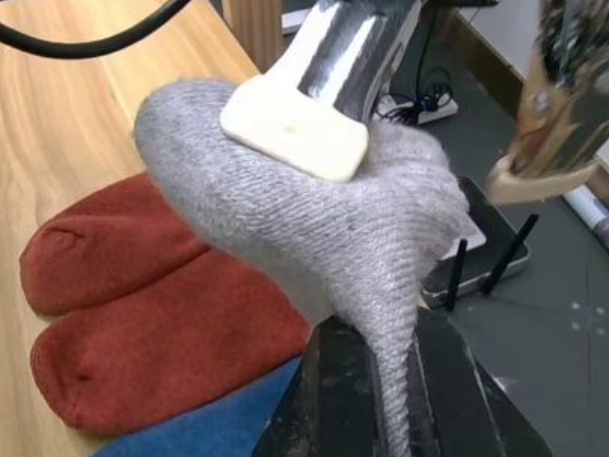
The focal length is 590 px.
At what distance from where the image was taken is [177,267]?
32.9cm

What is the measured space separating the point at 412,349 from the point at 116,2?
52.9cm

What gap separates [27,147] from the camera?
1.336 feet

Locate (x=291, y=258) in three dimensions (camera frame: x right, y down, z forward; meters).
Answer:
(-0.002, 0.005, 0.091)

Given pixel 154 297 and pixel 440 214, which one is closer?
pixel 440 214

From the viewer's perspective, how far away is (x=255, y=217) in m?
0.090

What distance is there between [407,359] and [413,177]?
0.121ft

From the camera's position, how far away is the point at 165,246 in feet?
1.096

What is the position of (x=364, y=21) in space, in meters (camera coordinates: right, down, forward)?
(0.012, -0.040, 0.115)

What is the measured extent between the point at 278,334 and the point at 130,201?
0.124 meters

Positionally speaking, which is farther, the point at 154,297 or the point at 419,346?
the point at 154,297

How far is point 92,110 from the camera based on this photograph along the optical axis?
431 mm

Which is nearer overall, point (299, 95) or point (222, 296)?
point (299, 95)

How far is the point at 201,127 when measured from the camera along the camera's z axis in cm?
10.2

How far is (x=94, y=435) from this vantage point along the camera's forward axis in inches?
10.69

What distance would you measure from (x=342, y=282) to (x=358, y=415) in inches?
0.99

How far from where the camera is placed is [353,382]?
2.70 inches

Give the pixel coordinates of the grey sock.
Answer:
[324,219]
